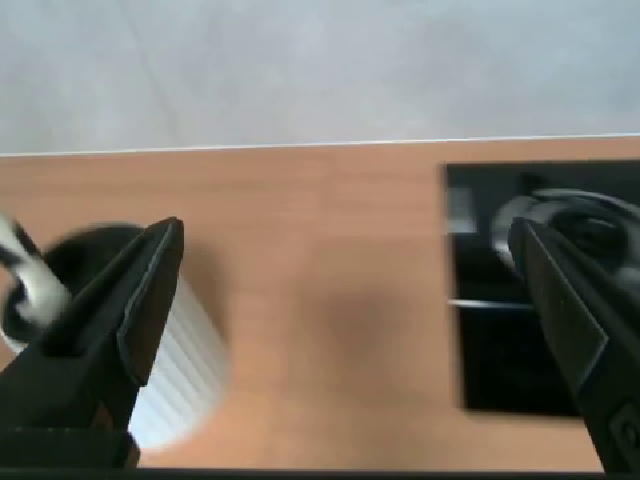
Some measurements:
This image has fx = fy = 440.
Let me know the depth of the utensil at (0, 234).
329 millimetres
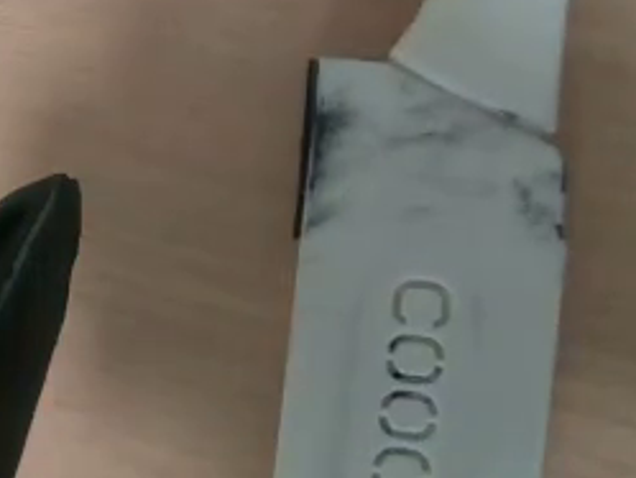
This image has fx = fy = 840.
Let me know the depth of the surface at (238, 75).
147 millimetres
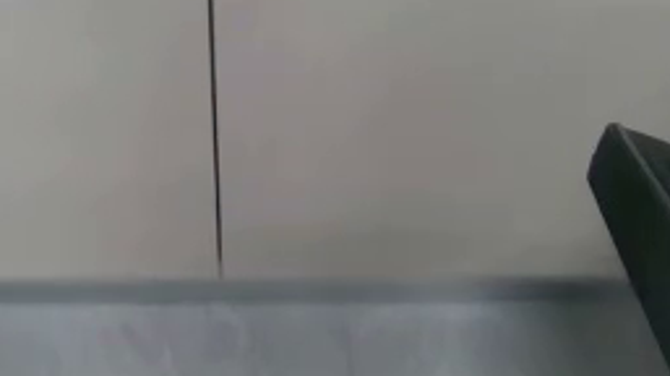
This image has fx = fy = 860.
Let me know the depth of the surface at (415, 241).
729 millimetres
